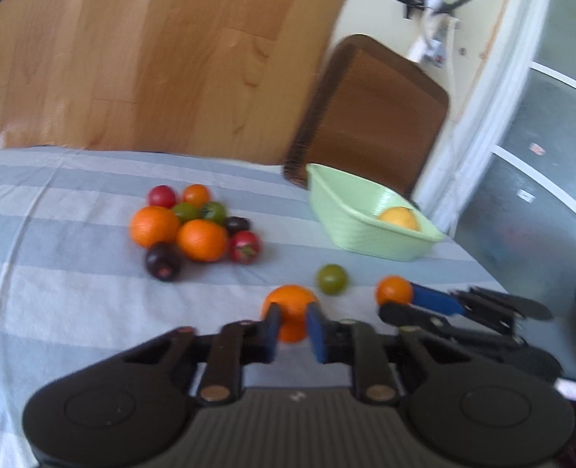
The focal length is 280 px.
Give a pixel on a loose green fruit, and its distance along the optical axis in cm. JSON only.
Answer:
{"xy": [331, 278], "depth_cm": 23.2}

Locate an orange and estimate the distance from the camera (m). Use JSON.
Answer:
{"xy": [291, 308], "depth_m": 0.146}

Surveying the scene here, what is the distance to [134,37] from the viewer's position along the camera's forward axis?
0.29 m

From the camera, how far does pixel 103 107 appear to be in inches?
12.91

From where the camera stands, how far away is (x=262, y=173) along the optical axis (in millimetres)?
480

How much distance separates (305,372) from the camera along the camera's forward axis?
0.16 metres

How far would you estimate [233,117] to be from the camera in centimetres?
43.2

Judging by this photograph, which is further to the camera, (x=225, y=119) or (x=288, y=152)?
(x=288, y=152)

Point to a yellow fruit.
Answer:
(398, 218)

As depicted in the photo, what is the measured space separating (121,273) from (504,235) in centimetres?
72.0

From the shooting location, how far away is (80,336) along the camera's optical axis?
0.12 m

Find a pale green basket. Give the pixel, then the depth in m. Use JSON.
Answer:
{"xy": [366, 233], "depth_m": 0.299}

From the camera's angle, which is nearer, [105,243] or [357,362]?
[357,362]

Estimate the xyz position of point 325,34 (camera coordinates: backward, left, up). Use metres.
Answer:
(-0.385, -0.060, 0.339)

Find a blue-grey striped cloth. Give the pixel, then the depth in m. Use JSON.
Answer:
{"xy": [64, 218], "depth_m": 0.192}

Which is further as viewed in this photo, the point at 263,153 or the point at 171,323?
the point at 263,153

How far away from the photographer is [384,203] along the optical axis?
45.2 cm

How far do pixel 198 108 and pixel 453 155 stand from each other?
24.74 inches

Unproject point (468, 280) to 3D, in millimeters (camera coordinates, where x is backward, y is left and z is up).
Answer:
(-385, -294, -74)

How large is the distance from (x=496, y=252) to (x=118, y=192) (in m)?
0.74

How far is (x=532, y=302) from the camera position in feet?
0.57

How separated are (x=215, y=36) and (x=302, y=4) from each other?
14.9cm
